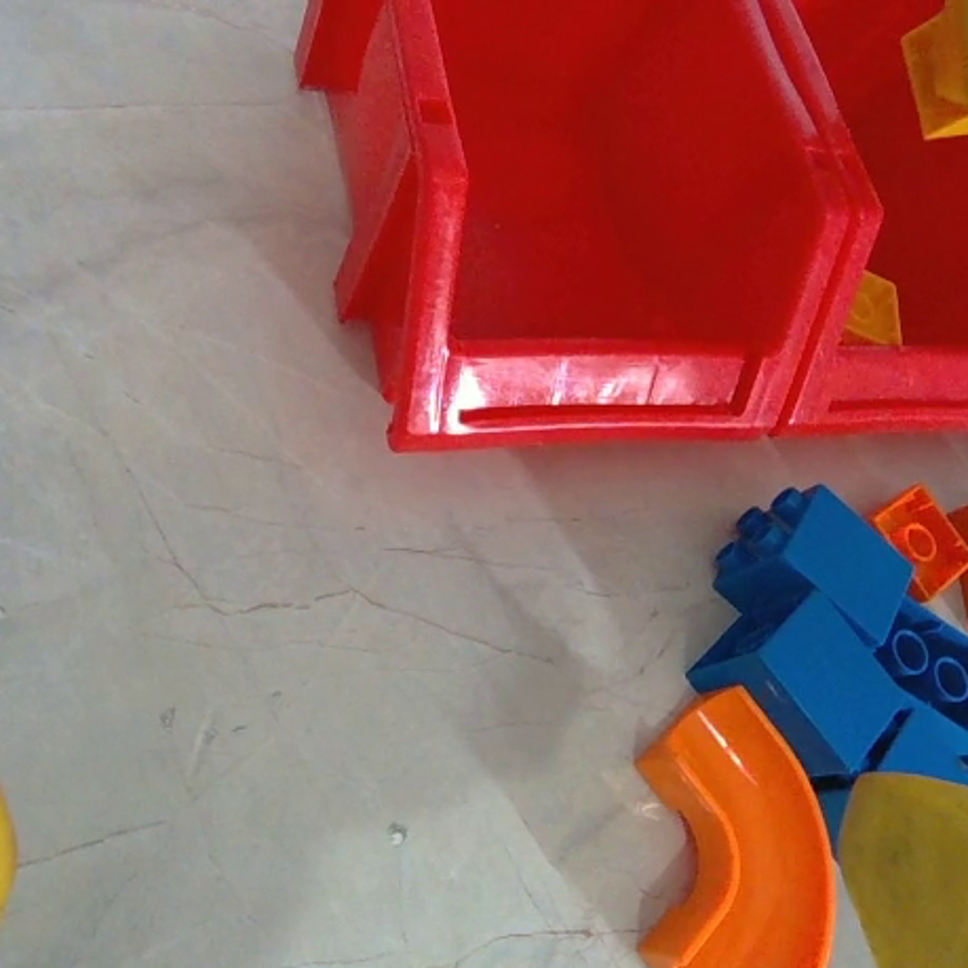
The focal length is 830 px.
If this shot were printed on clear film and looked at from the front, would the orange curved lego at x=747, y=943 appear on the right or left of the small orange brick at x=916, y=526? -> left
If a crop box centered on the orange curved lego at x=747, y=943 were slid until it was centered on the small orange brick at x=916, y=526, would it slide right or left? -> right
